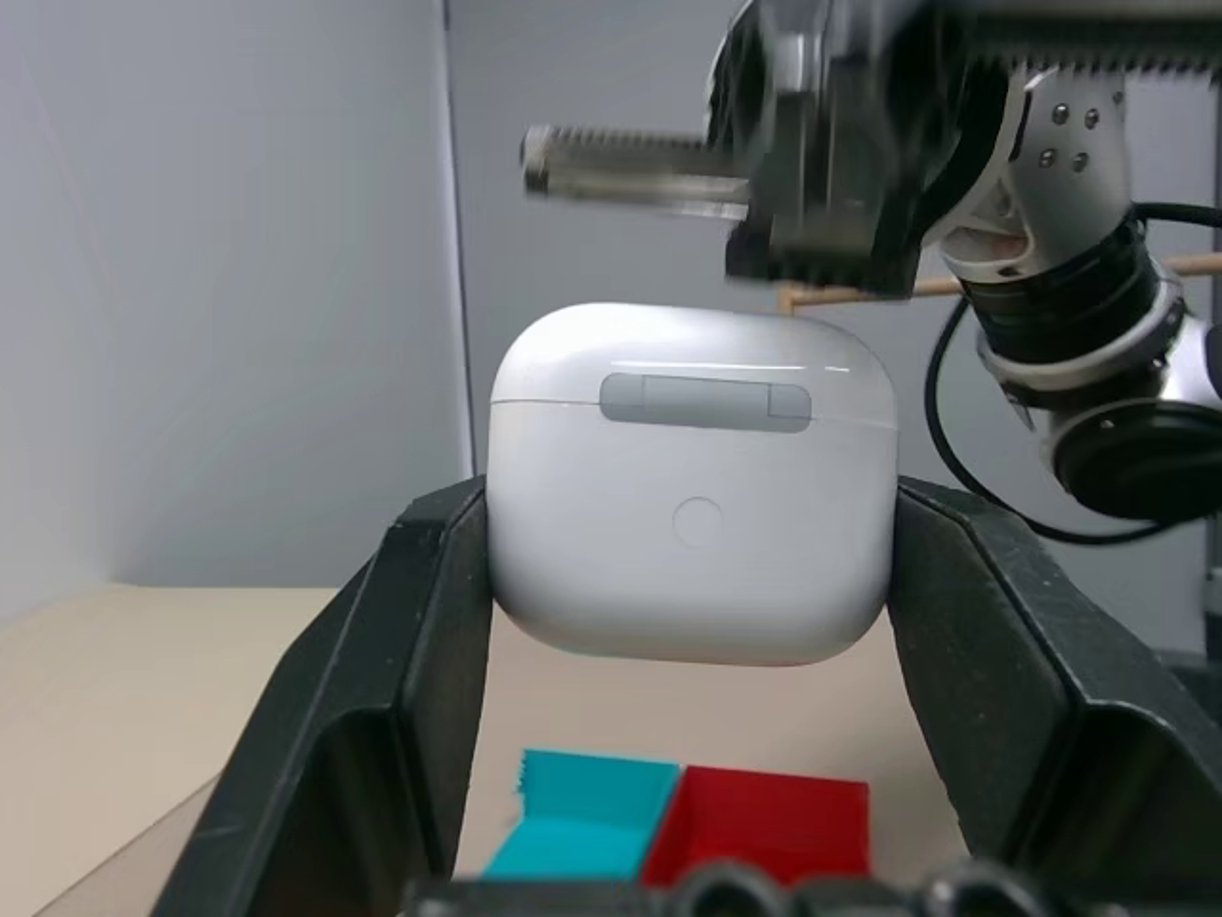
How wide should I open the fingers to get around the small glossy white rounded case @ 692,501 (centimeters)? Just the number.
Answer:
5.0
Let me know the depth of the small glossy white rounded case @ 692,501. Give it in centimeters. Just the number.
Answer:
9.0
